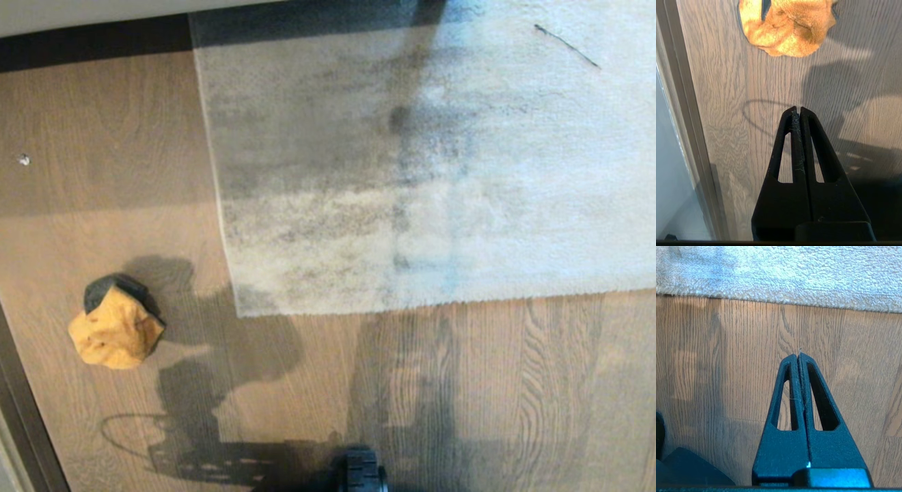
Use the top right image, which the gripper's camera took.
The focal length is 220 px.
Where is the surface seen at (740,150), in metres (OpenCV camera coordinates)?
(-0.102, 0.074, 0.586)

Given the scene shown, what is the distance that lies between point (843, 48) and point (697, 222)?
610mm

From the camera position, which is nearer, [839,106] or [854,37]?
[854,37]

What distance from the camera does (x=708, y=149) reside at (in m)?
0.605

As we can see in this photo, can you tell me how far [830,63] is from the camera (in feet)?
1.341

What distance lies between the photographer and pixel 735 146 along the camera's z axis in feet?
1.904

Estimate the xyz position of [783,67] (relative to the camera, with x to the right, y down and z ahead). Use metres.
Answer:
(0.008, -0.106, 0.429)

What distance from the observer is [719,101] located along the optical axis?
0.501 m

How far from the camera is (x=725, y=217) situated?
0.797 meters

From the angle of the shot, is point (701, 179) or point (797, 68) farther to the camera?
point (701, 179)

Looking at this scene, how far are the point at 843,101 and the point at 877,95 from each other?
0.212 ft

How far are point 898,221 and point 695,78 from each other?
0.488 m

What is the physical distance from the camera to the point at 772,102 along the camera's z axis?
0.482m

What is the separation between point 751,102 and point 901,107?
12.11 inches

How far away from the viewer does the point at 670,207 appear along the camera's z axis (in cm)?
50.6

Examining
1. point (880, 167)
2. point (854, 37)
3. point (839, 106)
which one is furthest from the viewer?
point (880, 167)

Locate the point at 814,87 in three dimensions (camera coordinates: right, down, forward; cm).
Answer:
(6.9, -6.9, 44.5)

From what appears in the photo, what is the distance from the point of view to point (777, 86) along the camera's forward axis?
0.455 metres

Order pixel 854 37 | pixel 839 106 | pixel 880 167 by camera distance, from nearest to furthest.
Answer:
pixel 854 37 < pixel 839 106 < pixel 880 167

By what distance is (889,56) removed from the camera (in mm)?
384

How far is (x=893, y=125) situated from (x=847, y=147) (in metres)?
0.112

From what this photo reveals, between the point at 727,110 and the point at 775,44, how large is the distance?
211 millimetres
